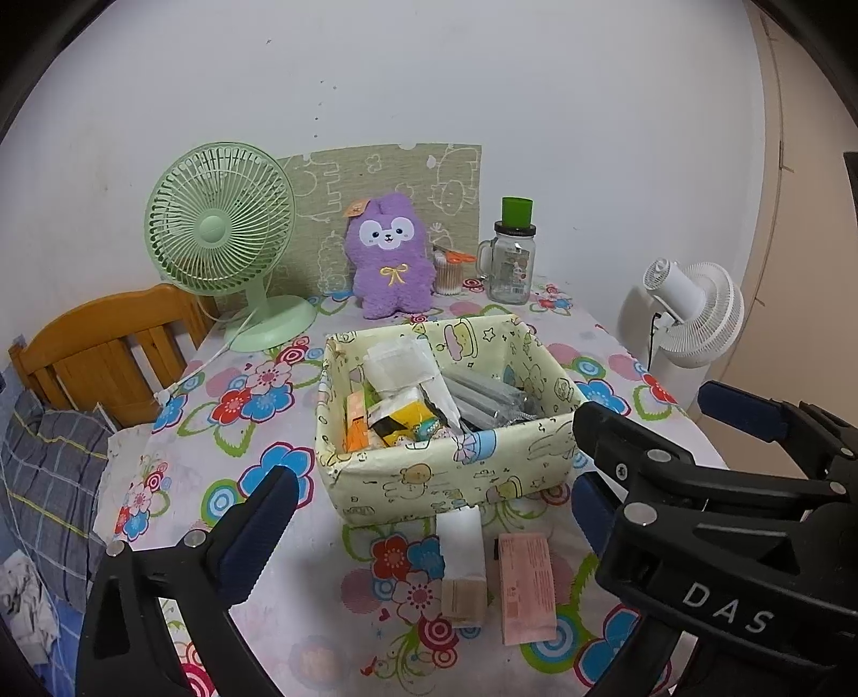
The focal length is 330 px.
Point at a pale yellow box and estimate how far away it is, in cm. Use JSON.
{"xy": [403, 482], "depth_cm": 20.7}
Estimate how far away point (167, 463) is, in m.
0.283
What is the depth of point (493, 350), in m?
0.343
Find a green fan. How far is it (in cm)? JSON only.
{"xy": [221, 209], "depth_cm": 30.0}
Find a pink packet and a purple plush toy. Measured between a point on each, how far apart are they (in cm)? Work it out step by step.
Pink packet: at (529, 615), depth ~ 18.0 cm
Purple plush toy: at (385, 241), depth ~ 49.5 cm
Gap across the image ~ 41.0 cm
Depth gap = 49.5 - 18.0 = 31.5 cm
Total distance = sqrt(gap across the image**2 + depth gap**2) = sqrt(41.0**2 + 31.5**2) = 51.7 cm
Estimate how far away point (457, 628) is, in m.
0.183
